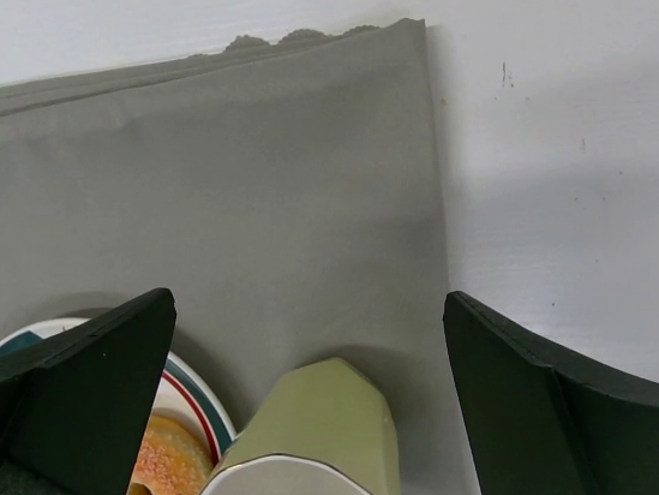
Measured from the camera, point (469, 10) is 240 mm away.
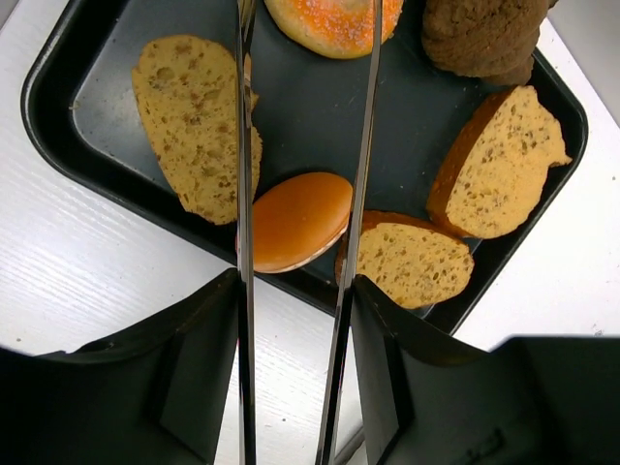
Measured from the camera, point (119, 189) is 221 mm away.
